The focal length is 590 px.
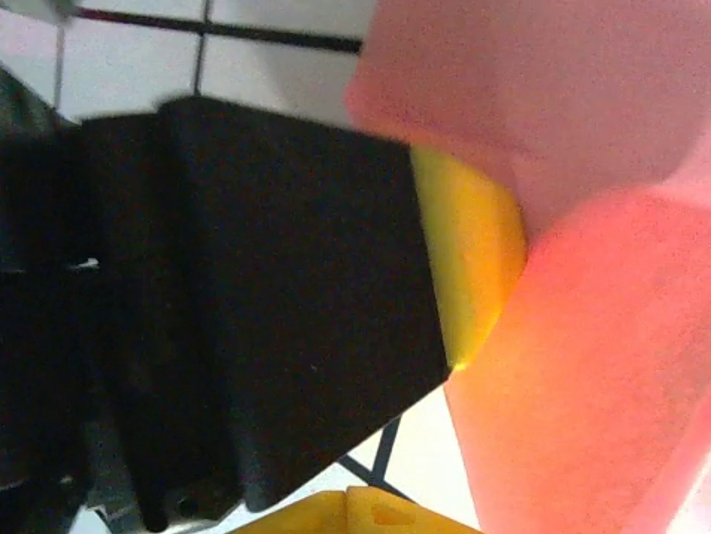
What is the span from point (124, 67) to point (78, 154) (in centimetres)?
15.2

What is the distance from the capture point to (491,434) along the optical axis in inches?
4.89

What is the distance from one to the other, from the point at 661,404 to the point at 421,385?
0.047m

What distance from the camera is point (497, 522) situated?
12.3cm

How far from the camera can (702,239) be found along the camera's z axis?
0.099m

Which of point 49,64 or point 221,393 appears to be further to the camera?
point 49,64

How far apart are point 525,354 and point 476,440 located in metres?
0.023

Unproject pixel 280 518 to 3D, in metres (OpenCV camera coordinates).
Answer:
(-0.010, 0.034, 0.077)

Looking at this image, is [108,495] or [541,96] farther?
[541,96]

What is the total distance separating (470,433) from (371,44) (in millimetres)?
92

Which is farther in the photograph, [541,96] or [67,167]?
[541,96]

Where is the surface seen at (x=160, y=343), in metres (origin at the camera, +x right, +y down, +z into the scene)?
(-0.027, 0.011, 0.081)

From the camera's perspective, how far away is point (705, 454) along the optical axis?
99mm

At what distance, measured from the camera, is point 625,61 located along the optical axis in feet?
0.347

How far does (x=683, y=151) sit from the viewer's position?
10.0 centimetres

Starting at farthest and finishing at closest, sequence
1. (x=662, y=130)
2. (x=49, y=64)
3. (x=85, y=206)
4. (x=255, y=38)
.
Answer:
(x=49, y=64)
(x=255, y=38)
(x=662, y=130)
(x=85, y=206)

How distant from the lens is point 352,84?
145 millimetres

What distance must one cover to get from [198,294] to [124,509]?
3.3 centimetres

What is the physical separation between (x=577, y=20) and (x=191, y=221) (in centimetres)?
8.0

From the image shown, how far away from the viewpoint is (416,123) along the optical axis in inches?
5.27

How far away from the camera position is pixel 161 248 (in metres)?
0.081

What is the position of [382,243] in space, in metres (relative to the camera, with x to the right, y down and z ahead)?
(0.004, -0.003, 0.085)

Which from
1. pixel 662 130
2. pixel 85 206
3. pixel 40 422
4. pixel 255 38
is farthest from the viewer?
pixel 255 38
